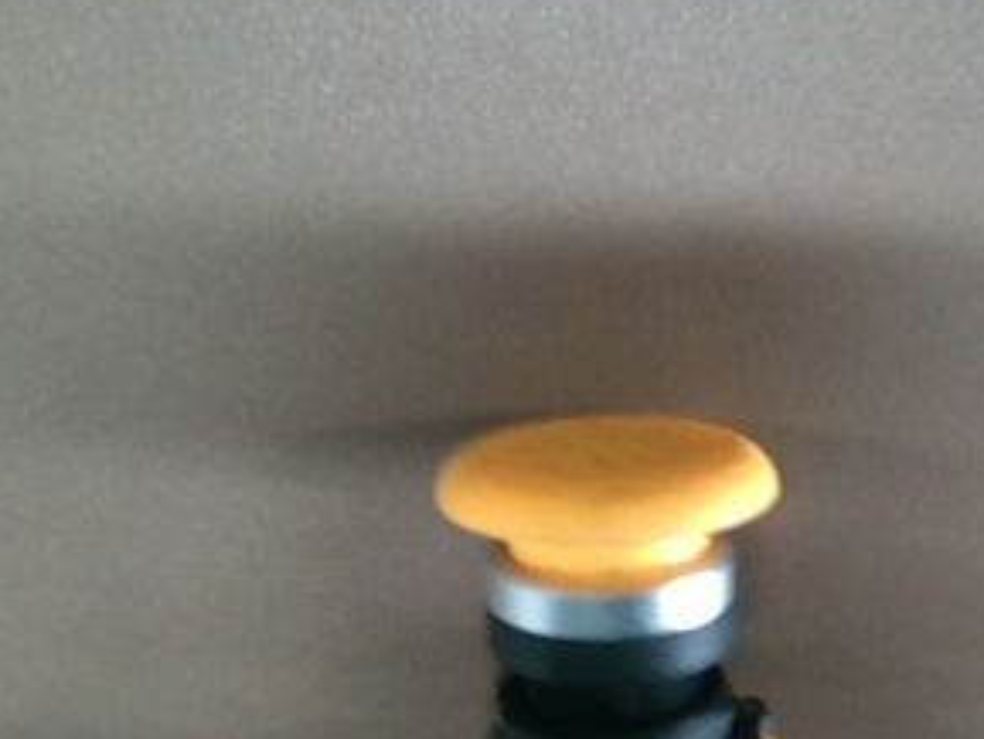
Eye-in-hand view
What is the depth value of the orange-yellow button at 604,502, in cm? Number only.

14.8

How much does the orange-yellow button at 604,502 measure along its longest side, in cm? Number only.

3.9

